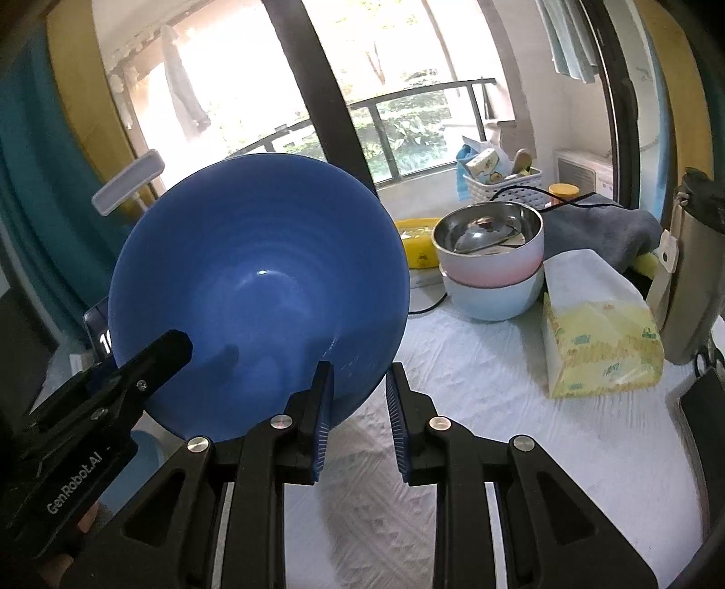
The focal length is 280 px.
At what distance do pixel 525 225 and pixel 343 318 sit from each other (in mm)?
213

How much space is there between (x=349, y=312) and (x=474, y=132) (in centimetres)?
221.7

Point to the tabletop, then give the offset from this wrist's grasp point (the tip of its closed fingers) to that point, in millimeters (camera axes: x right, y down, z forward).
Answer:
(521, 408), offset (139, 60, 67)

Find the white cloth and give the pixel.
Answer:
(582, 446)

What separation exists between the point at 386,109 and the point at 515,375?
1960mm

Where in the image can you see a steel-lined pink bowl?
(492, 247)

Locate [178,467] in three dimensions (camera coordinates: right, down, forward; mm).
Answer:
(-47, 45, 52)

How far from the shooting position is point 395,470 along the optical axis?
0.648ft

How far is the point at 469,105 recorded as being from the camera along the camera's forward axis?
5.312 ft

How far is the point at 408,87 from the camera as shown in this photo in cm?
154.1

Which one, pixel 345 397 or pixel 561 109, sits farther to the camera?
pixel 561 109

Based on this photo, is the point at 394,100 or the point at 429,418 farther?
the point at 394,100

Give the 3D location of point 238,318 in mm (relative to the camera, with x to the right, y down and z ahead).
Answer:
(-79, 15, 171)

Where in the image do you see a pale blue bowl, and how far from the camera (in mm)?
[494, 299], 243 mm

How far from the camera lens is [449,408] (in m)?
0.227

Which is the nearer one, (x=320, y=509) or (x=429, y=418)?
(x=429, y=418)

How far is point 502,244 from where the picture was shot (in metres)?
0.258

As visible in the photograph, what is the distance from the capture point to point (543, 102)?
135.2 cm

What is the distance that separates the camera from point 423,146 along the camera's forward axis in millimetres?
1833

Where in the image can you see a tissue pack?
(598, 326)

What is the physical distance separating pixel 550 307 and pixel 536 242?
2.32 inches

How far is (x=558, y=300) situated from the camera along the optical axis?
0.618 feet
